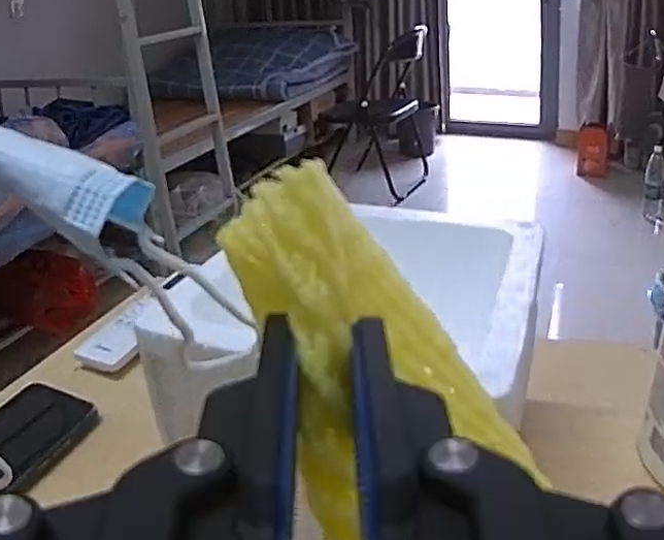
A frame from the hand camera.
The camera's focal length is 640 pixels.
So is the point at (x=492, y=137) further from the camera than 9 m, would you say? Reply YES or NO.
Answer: NO.
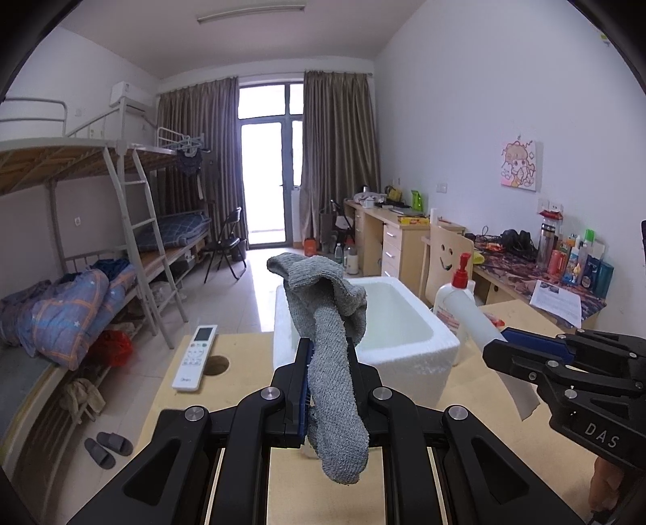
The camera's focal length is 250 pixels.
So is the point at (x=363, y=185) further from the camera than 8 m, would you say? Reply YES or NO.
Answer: NO.
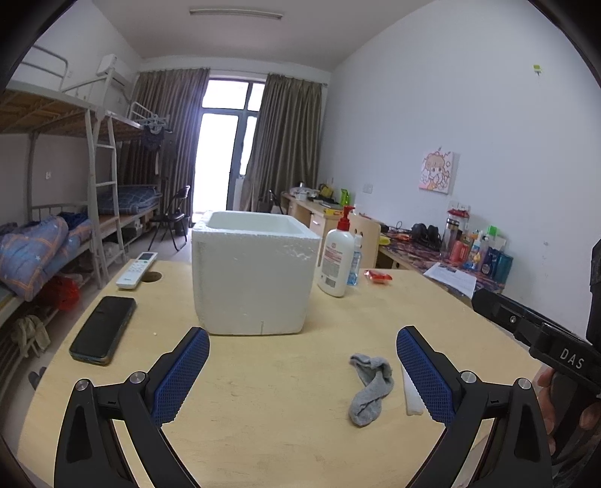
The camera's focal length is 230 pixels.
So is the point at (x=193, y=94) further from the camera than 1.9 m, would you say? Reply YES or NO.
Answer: YES.
